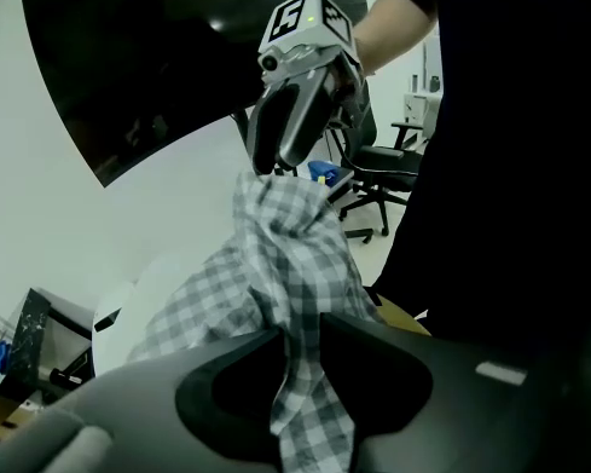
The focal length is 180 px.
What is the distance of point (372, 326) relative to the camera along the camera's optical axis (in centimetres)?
7.5

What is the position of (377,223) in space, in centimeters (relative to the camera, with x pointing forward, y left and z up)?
(133.6, -63.5, 10.1)

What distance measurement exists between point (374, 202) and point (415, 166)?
1.672ft

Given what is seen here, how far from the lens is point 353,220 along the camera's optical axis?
1.41 meters

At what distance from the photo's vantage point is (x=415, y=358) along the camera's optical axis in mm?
46

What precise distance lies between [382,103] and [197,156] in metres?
1.81

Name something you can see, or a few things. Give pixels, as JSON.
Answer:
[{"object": "cloth", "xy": [287, 243]}]

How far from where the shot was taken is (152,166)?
0.67 meters

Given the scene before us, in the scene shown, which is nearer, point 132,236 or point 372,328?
point 372,328

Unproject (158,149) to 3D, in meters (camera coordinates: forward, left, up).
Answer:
(0.358, 0.334, 0.209)

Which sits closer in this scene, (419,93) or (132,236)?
(132,236)

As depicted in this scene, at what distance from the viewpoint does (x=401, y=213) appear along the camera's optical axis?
1356 millimetres

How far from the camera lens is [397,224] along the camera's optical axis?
1293 mm

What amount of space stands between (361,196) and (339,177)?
0.64m

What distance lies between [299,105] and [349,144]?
3.545 feet

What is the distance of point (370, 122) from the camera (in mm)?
1171

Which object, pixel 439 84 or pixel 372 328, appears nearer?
pixel 372 328

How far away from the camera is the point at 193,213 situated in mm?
915
